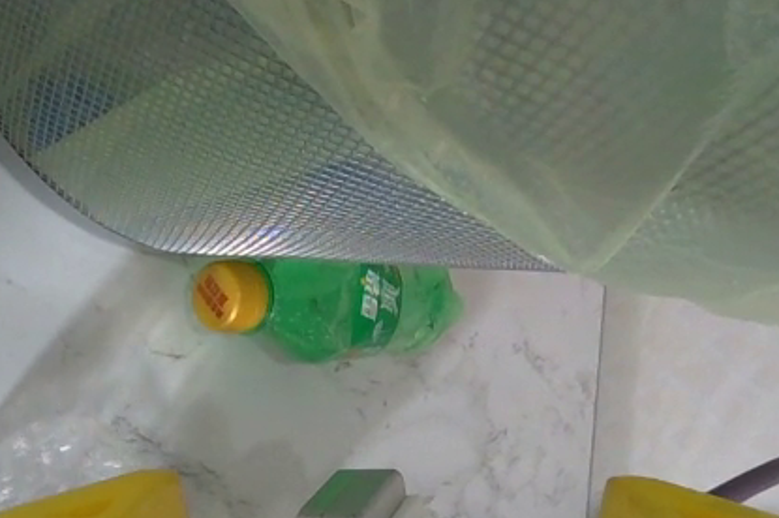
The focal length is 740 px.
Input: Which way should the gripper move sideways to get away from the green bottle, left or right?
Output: Right
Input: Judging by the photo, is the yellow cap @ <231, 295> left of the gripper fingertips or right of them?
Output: Left
